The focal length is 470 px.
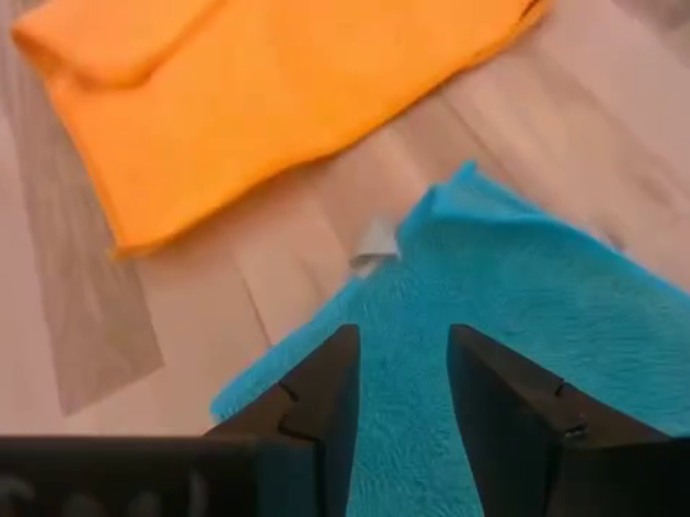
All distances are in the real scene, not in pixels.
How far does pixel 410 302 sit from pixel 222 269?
83 millimetres

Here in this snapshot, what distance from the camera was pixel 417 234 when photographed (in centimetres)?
19.2

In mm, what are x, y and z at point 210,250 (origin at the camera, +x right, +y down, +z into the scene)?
(-59, -3, 209)

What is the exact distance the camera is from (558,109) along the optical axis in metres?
0.205

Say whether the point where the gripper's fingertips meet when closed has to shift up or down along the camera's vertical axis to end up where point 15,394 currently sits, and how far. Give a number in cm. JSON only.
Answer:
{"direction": "down", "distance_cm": 3.8}

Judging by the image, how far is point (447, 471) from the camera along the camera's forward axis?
0.152m

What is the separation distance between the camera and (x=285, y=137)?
0.701 feet

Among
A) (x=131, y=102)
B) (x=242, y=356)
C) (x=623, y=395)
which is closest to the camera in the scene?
(x=623, y=395)

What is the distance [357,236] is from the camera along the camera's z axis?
198 mm

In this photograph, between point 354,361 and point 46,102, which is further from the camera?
point 46,102

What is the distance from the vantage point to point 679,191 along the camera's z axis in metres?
0.179

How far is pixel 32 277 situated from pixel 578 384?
0.783ft

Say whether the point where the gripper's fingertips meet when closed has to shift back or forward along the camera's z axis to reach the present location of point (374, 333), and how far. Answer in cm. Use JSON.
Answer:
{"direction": "forward", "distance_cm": 6.9}

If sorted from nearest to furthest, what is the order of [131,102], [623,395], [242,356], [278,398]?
[278,398] < [623,395] < [242,356] < [131,102]

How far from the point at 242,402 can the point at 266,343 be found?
24mm

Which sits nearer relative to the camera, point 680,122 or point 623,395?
point 623,395

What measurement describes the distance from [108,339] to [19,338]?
1.77 inches

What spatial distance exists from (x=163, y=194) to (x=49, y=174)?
0.078m

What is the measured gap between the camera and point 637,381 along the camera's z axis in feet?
0.502

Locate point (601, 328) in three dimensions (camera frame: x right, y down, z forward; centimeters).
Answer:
(9.1, 2.5, 16.2)

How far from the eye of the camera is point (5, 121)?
273 millimetres

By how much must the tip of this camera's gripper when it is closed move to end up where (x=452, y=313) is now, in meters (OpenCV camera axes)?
(0.027, 0.002, 0.067)

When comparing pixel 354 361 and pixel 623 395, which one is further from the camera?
pixel 623 395

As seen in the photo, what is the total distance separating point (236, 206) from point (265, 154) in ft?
0.089

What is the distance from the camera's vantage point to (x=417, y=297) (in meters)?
0.181

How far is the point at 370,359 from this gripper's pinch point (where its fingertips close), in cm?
6.8

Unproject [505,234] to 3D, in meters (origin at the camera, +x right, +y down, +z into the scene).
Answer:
(0.064, -0.009, 0.185)
